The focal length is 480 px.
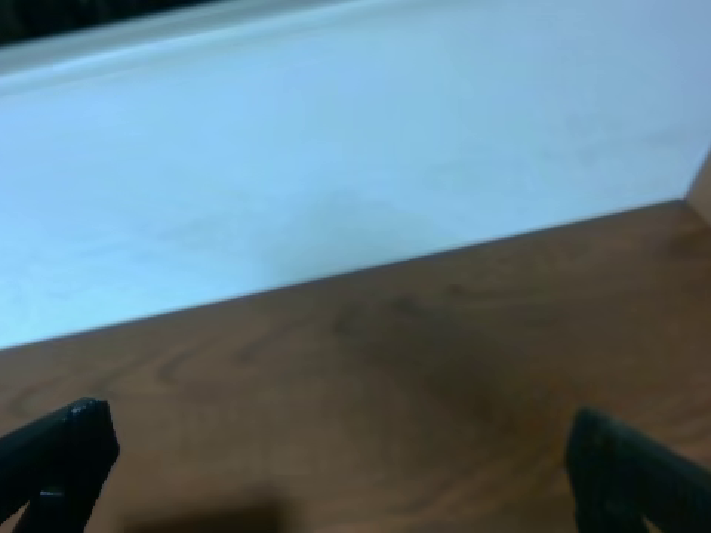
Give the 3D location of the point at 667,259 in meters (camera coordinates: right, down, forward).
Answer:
(0.427, -0.009, 0.675)

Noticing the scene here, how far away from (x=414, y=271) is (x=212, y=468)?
37.2cm

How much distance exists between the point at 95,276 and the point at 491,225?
55.3cm

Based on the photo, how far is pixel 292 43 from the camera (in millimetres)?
463

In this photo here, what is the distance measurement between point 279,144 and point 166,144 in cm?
12.1

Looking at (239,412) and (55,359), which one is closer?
(239,412)

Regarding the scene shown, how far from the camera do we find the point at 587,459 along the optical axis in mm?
95

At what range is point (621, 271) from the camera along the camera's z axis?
66.9 cm

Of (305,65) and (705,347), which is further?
(705,347)

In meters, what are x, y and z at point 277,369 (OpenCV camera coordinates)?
(-0.101, 0.133, 0.616)

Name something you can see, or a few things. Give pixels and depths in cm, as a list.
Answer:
- white wall [308, 163]: 56.6 cm

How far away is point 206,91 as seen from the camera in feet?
1.561

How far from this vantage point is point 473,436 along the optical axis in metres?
0.536

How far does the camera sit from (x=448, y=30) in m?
0.488

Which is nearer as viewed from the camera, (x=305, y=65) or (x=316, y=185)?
(x=305, y=65)

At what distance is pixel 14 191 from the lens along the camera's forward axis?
1.654 ft

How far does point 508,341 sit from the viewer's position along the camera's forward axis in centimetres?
61.3

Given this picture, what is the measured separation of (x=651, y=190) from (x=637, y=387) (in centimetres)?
32.9
